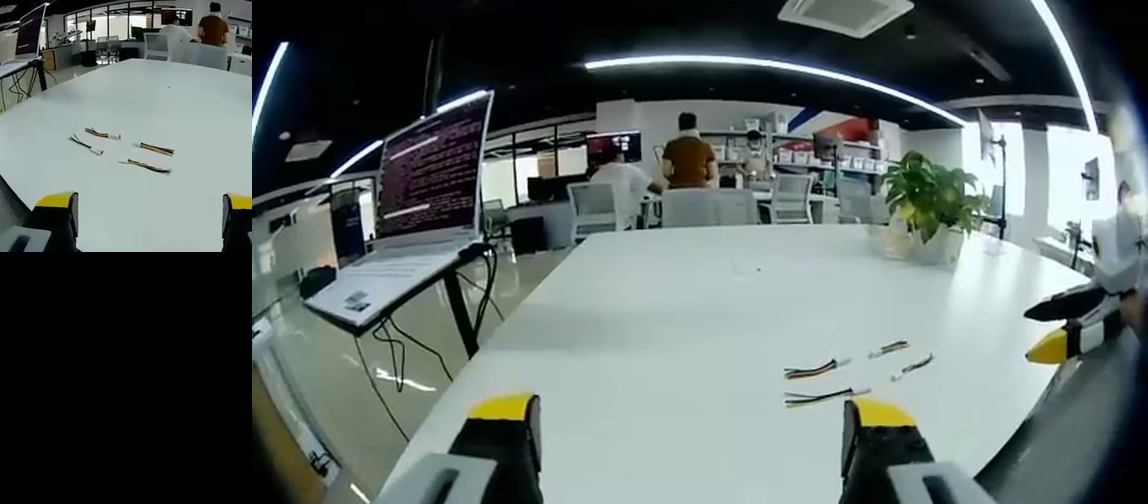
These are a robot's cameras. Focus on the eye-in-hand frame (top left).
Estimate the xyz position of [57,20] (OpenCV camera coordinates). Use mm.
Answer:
(-2939, -4236, 5445)

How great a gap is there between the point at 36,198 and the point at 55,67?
5.286m

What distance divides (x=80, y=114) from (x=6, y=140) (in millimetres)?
230

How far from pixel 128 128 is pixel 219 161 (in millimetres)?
212

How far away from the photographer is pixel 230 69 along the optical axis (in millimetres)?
2312

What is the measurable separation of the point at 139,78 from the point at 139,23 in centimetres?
571.2

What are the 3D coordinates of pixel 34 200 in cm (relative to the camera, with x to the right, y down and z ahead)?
(-15.1, 11.9, 22.3)

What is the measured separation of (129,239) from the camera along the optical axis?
174 mm

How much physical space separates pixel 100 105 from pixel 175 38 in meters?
2.357

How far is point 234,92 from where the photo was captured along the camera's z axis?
587 mm

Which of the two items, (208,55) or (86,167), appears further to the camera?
(208,55)

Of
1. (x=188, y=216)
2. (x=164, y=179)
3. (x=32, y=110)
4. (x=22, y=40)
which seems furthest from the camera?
(x=22, y=40)

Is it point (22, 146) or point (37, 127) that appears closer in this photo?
point (22, 146)

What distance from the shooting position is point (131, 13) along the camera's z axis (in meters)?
5.172

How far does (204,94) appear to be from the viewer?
567mm

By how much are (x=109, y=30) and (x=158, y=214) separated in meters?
6.691

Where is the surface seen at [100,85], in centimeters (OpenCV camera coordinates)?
(-10.8, -17.2, 69.3)

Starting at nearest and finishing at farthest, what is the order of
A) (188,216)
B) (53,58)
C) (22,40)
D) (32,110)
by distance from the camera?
(188,216) < (32,110) < (22,40) < (53,58)

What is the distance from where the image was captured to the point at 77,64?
517.7 cm

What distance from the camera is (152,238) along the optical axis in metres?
0.172

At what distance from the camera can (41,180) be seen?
25.9cm

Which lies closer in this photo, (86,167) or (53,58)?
(86,167)

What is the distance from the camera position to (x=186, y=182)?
0.803 ft
